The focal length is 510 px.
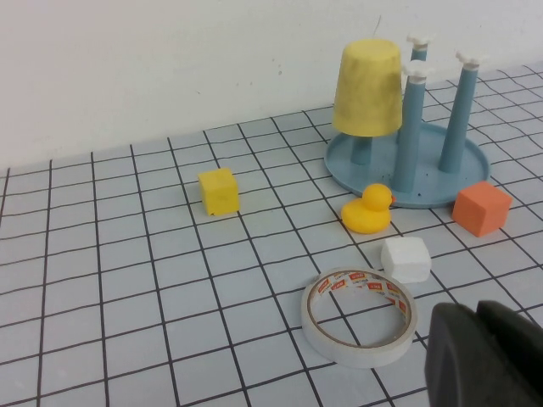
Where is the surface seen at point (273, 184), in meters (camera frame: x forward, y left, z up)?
(0.593, -0.001, 0.027)

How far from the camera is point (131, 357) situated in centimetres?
40.2

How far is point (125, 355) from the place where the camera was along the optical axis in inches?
15.89

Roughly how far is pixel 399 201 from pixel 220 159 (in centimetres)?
22.6

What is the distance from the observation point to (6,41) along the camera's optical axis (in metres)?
0.566

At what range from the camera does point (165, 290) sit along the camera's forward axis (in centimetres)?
46.0

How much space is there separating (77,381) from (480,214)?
0.380 meters

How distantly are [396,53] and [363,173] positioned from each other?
139mm

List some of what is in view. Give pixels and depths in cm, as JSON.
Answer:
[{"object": "cup", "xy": [368, 86], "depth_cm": 53.2}]

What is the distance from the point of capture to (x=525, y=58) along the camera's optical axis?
2.829ft

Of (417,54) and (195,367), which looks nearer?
(195,367)

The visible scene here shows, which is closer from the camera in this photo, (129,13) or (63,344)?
(63,344)

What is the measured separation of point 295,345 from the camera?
0.406 metres

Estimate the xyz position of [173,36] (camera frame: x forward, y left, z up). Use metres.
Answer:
(0.628, 0.120, 0.207)

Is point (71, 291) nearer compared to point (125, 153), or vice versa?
point (71, 291)

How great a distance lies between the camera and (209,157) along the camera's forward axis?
2.120ft

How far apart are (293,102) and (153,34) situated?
0.217m

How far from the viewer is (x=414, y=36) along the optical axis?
0.579m
